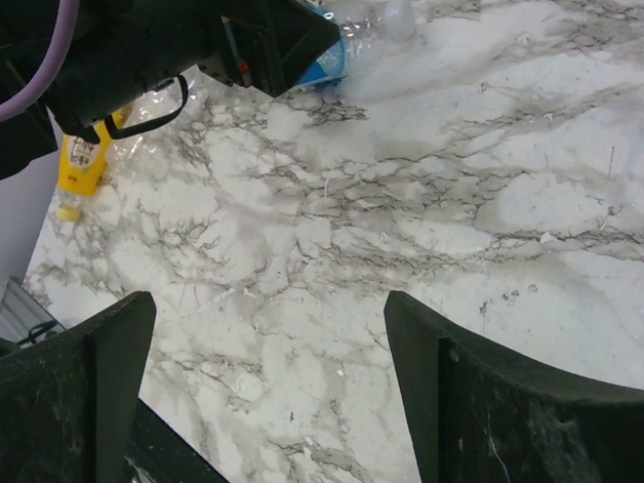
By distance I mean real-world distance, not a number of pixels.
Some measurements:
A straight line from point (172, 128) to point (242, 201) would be 7.0 inches long.
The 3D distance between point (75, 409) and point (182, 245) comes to 17.9 inches.
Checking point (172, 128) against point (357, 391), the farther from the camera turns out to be point (172, 128).
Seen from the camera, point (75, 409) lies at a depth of 3.5 inches.
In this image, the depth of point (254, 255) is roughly 18.2 inches.
